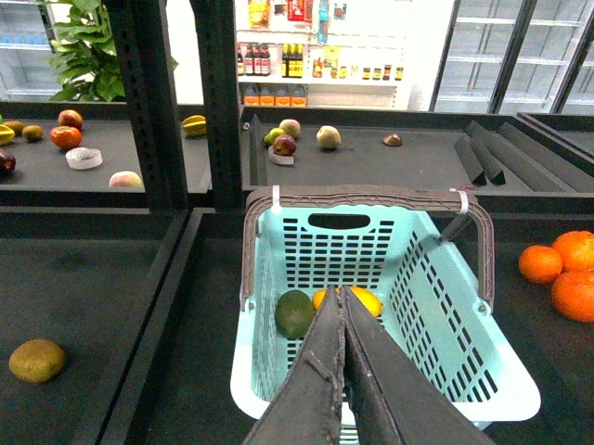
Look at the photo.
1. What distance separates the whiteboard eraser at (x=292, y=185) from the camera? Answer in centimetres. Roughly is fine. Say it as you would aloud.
Not in frame
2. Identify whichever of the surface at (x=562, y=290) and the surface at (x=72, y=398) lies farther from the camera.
The surface at (x=562, y=290)
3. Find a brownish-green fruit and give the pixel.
(x=37, y=360)
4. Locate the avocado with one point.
(x=295, y=314)
